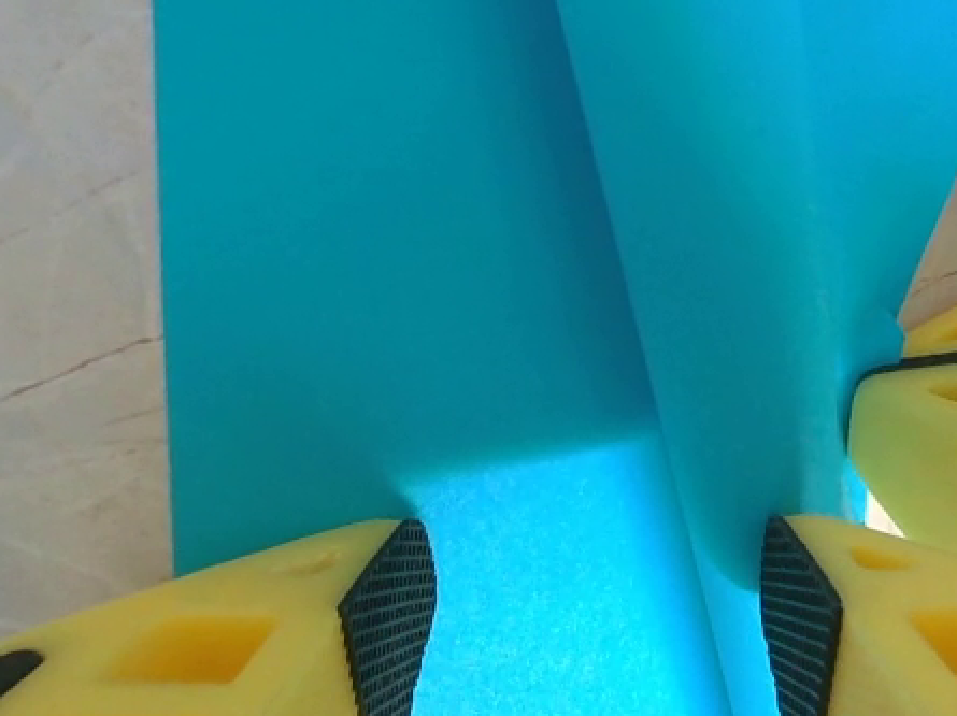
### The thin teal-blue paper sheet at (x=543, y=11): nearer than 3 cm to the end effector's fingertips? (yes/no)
No.

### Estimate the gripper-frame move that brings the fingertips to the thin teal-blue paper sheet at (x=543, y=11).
Left 0.4 cm, then up 5.7 cm, then forward 1.1 cm.

